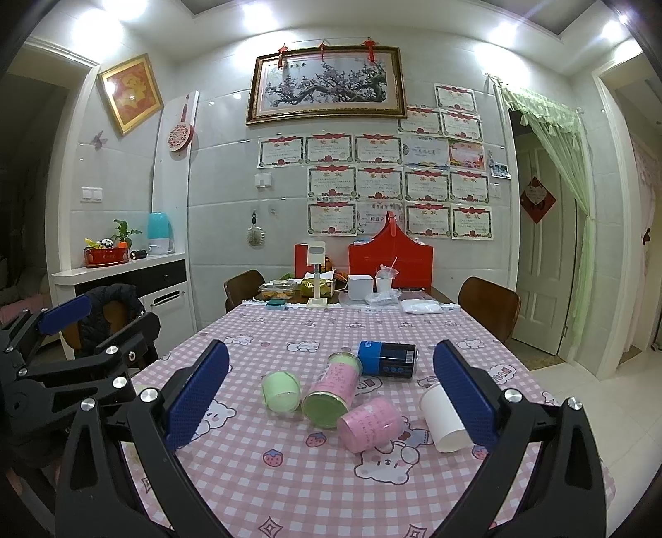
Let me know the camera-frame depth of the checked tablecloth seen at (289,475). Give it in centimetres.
approximately 22.9 cm
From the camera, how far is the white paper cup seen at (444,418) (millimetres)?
approximately 261 mm
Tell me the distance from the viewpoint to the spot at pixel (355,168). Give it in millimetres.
approximately 1340 mm
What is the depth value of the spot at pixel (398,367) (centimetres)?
approximately 43.1 cm
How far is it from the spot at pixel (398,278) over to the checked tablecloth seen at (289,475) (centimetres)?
approximately 106.2 cm
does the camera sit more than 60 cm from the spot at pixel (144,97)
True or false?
true
